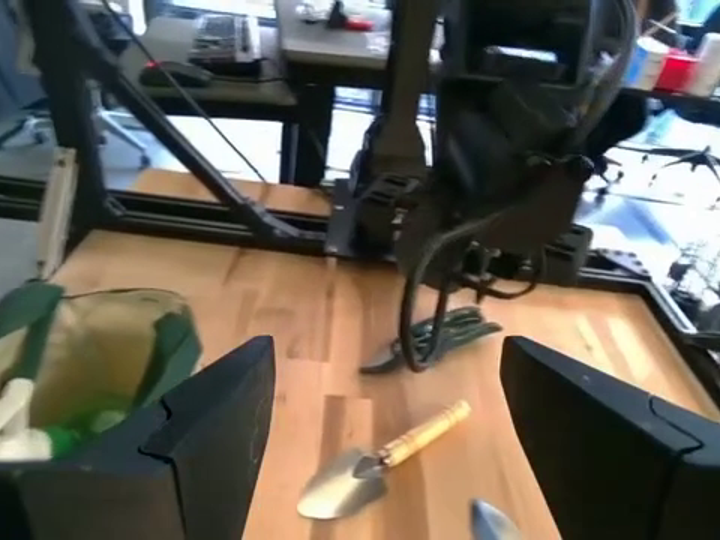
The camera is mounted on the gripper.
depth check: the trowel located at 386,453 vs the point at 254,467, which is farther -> The trowel located at 386,453.
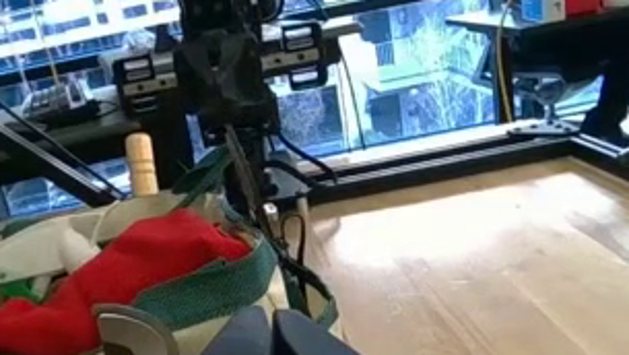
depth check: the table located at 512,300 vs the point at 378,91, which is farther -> The point at 378,91.
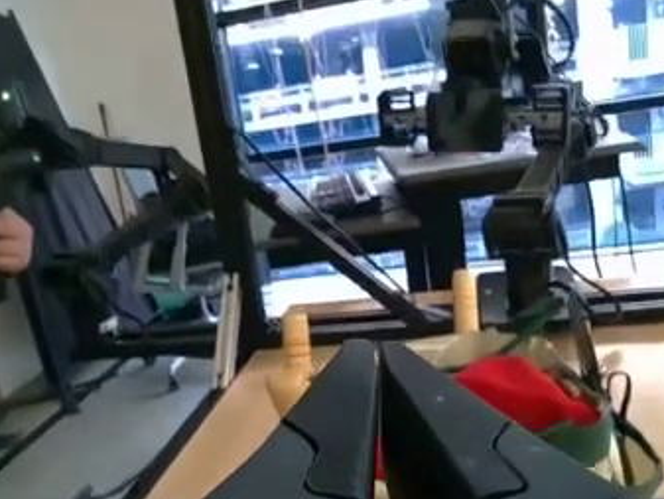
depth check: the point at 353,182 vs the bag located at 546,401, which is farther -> The point at 353,182.
